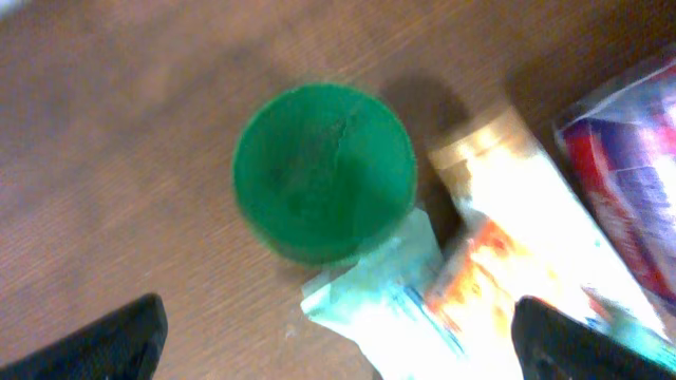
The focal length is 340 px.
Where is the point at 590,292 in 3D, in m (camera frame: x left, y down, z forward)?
(-0.116, 0.047, 0.154)

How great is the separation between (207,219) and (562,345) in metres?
0.184

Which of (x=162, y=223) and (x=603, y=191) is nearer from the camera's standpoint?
(x=603, y=191)

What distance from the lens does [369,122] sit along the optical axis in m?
0.126

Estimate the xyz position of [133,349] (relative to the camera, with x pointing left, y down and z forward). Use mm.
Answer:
(48, 39, 81)

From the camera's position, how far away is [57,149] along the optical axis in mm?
208

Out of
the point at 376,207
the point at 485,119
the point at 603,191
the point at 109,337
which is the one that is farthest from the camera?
the point at 603,191

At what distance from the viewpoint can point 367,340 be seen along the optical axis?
0.587 ft

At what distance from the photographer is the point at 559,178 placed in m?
0.158

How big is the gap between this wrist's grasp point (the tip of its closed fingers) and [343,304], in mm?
85

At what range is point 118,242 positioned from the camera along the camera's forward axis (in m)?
0.207

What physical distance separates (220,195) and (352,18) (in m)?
0.134

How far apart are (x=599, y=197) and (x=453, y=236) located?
79 millimetres

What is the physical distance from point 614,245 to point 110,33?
12.56 inches

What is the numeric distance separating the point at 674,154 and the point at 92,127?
30.4cm

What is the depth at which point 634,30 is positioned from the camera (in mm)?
205

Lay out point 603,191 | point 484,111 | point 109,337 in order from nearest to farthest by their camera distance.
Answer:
point 109,337, point 603,191, point 484,111

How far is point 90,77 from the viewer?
0.208 meters

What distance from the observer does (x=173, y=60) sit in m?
0.208

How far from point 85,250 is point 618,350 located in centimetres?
25.1

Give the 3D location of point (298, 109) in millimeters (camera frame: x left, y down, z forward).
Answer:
(13, -29, 126)

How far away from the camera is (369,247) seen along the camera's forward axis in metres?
0.135

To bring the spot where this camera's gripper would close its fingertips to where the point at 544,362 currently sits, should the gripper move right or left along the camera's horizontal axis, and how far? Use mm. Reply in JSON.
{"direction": "right", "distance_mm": 50}

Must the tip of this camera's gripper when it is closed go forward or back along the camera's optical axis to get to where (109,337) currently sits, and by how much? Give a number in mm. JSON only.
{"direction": "back", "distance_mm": 22}

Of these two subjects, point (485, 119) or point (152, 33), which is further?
point (152, 33)

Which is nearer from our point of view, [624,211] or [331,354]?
[624,211]

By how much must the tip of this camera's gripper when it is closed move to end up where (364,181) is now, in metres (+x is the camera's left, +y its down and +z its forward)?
(-0.011, -0.038, 0.033)
